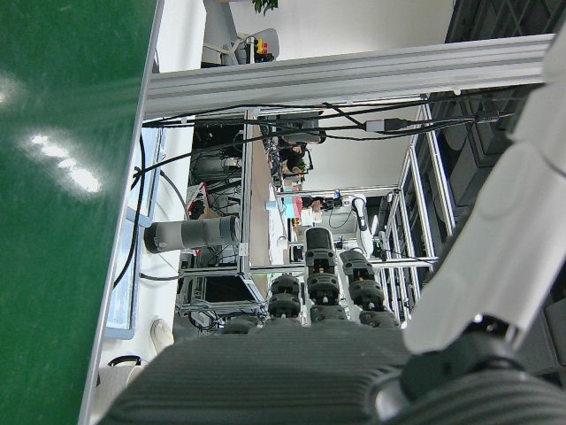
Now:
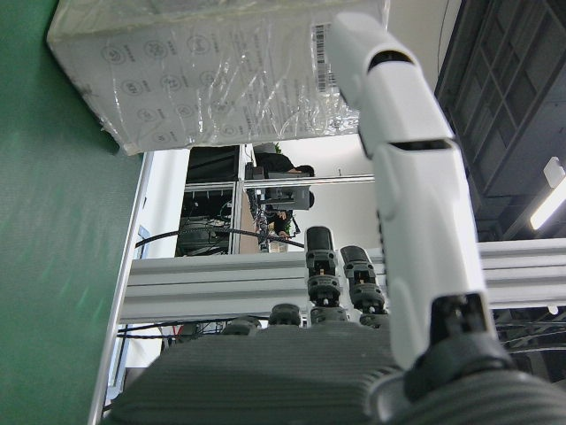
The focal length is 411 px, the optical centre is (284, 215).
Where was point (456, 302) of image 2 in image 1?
on the gripper
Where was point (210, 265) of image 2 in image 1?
[213, 71]
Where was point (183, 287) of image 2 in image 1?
[194, 85]
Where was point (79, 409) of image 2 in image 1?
[136, 74]
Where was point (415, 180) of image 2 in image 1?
moved
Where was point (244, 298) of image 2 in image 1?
[236, 91]
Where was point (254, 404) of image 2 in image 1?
on the gripper
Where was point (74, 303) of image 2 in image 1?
[130, 16]
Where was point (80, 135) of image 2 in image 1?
out of view
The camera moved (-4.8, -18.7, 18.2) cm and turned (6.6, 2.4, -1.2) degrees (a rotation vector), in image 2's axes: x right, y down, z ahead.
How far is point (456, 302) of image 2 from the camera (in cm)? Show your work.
Match in image 1: it moves with the camera, so can't triangulate
Depth ≈ 6.8 cm
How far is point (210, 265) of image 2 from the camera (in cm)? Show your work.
Match in image 1: (213, 71)
Lens distortion: small
Without the rotation = (213, 71) rotated by (-6.6, -2.4, 1.2) degrees = (200, 120)
Disparity in y = 120 - 265 = -145 px
Pixels from centre = 120 - 215 = -95 px
Depth = (focal length * move down - pixels from centre * move ahead) / disparity = (411 * (-18.7) - (-95) * 18.2) / (-145) = (-7685.7 - (-1729)) / (-145) = -5956.7 / (-145) = 41.1 cm
